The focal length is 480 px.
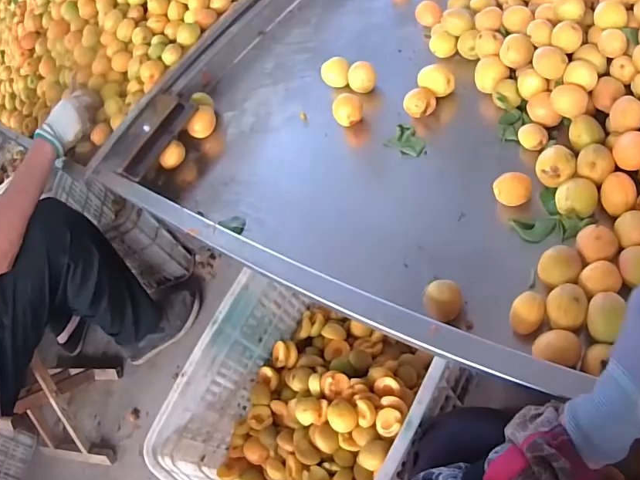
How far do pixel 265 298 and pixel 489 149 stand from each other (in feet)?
1.505

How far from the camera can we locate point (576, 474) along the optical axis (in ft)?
0.773

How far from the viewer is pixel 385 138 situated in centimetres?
64.7

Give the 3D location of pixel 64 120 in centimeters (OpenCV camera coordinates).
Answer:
(-51.8, -21.5, 82.3)

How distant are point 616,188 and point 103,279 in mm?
870

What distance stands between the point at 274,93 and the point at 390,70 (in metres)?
0.205

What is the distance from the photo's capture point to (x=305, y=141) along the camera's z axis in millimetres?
700

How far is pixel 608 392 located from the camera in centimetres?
24.4

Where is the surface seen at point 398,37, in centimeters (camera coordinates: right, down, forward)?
(13.0, -35.7, 77.8)

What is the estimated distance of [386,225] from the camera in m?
0.558

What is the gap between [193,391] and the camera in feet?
2.386

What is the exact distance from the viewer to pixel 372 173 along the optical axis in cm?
61.8

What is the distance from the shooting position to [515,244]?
478 millimetres

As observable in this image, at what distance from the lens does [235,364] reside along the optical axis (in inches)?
31.28

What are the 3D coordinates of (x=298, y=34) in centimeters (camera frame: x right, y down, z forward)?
(-5.7, -40.7, 89.2)

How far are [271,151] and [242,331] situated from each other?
304 millimetres
